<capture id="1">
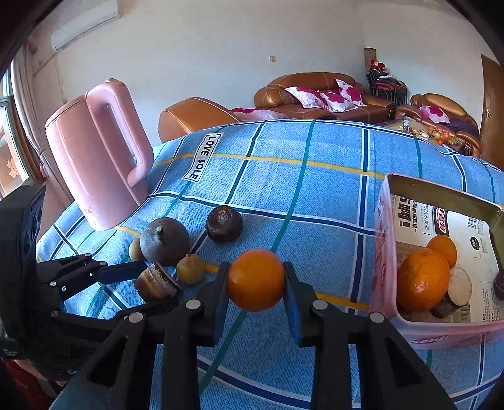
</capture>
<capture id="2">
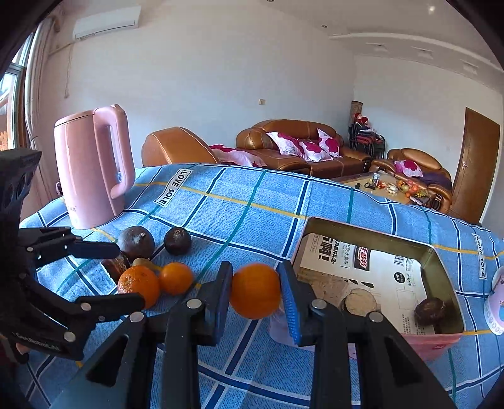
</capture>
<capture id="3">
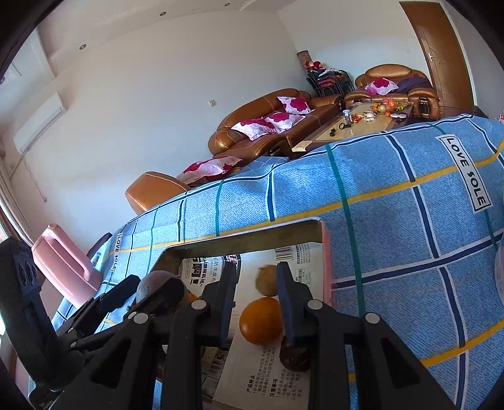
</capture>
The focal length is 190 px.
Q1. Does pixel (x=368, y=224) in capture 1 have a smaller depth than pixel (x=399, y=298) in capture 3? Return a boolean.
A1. false

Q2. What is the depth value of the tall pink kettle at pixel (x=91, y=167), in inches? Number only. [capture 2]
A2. 9.4

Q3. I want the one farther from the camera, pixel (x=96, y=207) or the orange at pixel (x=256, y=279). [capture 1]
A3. pixel (x=96, y=207)

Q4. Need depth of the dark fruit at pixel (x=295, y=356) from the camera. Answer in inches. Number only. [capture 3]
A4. 3.5

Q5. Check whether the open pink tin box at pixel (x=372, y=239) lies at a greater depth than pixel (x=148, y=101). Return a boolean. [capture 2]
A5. false

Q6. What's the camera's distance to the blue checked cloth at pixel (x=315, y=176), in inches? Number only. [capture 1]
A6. 8.7

